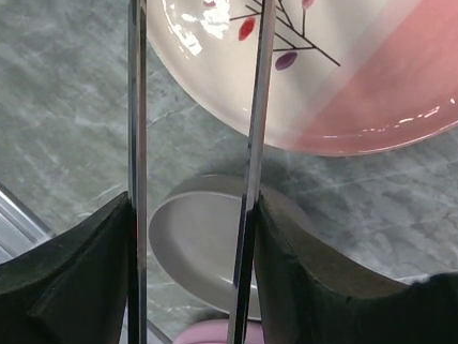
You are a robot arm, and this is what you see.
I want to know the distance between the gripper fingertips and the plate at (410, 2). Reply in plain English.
It's 0.141 m.
